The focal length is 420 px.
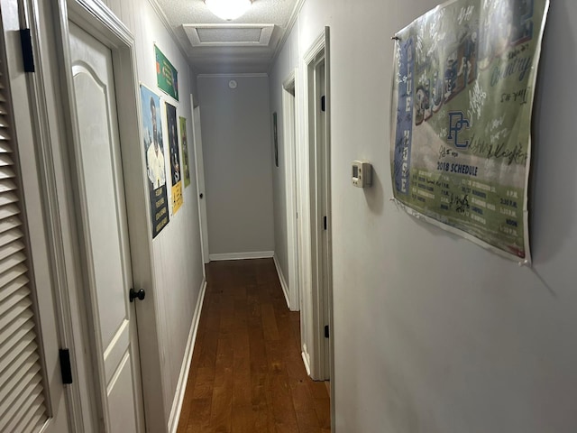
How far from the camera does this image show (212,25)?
286cm

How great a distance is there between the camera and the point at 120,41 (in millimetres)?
1642

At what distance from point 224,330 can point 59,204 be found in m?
2.63

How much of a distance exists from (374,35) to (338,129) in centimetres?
53

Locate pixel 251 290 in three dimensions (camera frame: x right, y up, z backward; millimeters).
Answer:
(-382, -779, -4355)

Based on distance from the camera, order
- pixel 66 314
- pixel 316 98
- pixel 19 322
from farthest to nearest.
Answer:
pixel 316 98
pixel 66 314
pixel 19 322

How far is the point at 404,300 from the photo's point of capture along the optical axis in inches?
45.4

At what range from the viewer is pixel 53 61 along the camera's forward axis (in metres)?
1.07

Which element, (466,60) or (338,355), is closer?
(466,60)

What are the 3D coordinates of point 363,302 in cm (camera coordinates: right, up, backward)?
(28, -32, -154)

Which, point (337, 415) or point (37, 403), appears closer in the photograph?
point (37, 403)

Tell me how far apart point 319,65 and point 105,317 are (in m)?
1.74

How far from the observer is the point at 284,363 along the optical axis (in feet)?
9.78

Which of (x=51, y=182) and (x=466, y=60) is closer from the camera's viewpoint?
(x=466, y=60)

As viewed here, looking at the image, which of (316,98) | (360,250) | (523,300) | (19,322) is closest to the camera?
(523,300)

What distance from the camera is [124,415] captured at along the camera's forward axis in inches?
65.4

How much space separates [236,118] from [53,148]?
14.0ft

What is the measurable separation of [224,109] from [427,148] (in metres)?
4.47

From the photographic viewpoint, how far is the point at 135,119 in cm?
176

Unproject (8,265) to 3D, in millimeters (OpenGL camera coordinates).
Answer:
(-566, -99, -841)

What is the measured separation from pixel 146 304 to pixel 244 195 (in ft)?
11.6

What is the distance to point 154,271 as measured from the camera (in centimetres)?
194
